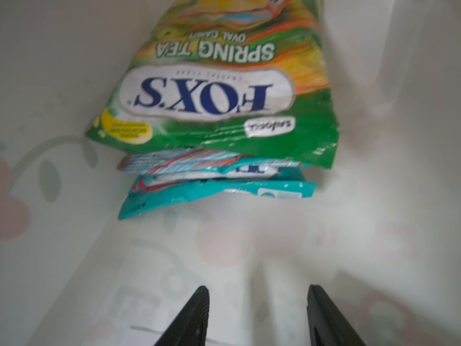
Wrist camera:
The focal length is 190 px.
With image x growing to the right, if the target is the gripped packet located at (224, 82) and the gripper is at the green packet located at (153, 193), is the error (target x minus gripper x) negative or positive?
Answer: Positive
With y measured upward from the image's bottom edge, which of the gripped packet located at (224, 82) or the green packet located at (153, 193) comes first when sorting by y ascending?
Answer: The green packet
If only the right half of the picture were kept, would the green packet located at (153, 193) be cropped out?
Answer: Yes
